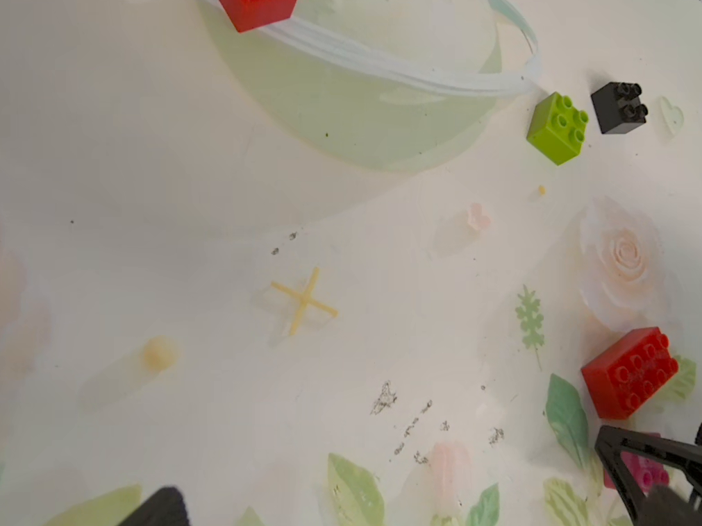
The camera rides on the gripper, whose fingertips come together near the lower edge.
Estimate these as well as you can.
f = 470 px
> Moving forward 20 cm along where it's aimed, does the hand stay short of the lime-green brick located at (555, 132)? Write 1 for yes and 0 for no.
1
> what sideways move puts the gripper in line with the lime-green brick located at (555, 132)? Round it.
Right by 0.09 m.
